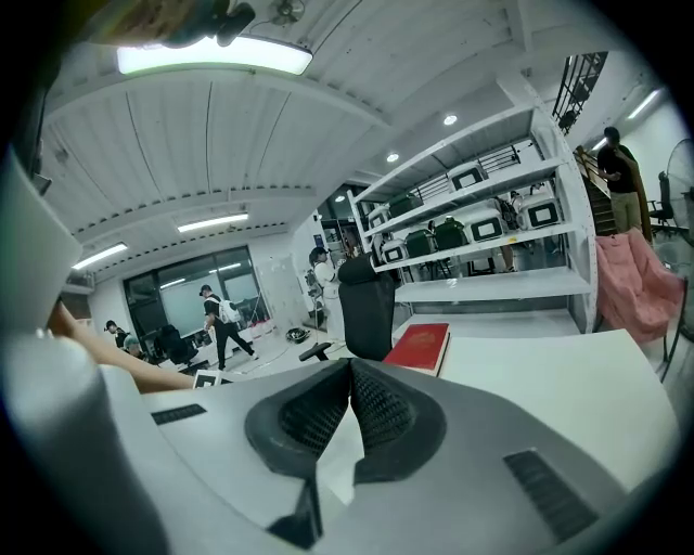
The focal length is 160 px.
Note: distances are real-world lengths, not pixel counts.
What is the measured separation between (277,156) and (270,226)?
274.2cm

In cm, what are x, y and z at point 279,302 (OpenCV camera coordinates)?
(-176.1, 60.7, 382.6)

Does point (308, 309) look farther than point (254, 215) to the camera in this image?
Yes

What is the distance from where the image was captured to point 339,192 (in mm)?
6223

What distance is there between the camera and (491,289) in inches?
44.73

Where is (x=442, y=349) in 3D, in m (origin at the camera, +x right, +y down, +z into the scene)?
(0.299, 0.231, 0.466)

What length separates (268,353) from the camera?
301.1cm

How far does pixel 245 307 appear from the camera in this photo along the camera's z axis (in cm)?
391.3

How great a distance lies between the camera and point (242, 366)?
2.665 m

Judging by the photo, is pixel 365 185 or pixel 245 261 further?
pixel 365 185

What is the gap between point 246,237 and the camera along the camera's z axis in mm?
3893

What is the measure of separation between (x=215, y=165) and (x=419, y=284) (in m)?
3.074

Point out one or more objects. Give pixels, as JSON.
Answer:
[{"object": "tabletop", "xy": [542, 374]}]

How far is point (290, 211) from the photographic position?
12.470 ft

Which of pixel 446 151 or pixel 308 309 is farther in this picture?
pixel 308 309

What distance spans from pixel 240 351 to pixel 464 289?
465.0cm

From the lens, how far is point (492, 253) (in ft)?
7.343

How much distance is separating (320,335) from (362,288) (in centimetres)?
261.4
